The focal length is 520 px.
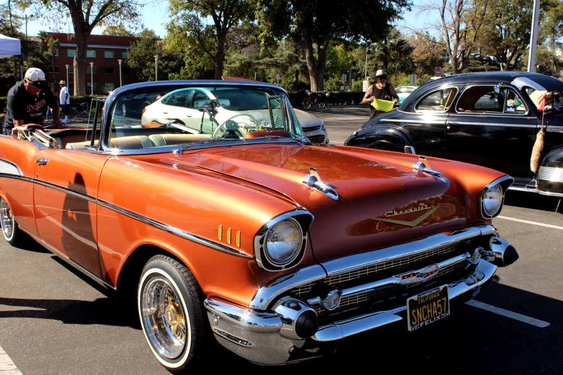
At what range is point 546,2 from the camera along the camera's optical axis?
4487cm

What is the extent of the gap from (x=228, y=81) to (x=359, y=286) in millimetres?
2202

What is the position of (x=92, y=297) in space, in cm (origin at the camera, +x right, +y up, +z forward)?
(-141, -83, 386)

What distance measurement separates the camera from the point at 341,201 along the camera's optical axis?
2.50 metres

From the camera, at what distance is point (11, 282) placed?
4129 millimetres

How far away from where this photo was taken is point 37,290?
3.97 metres

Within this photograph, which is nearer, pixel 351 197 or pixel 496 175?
pixel 351 197

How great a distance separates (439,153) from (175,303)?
5160 mm

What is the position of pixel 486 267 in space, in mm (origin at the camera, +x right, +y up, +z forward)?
(1221, -475, 3076)

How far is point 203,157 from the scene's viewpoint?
10.7 ft

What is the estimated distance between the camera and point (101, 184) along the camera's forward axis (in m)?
3.15

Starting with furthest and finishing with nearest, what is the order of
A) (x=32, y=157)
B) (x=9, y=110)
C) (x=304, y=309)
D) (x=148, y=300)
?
(x=9, y=110), (x=32, y=157), (x=148, y=300), (x=304, y=309)

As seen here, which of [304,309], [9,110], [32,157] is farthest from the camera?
[9,110]

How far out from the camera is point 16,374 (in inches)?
110

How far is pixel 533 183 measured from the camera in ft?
20.3

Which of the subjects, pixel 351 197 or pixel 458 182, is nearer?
pixel 351 197

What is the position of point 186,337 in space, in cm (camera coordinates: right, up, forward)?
(-47, -74, 255)

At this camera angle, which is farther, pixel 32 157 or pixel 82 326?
pixel 32 157

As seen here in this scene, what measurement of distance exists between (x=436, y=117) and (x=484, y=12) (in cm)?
3322

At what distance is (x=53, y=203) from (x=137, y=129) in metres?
0.85

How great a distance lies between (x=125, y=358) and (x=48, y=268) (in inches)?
75.2

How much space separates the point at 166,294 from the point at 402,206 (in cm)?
134

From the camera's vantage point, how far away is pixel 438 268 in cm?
273
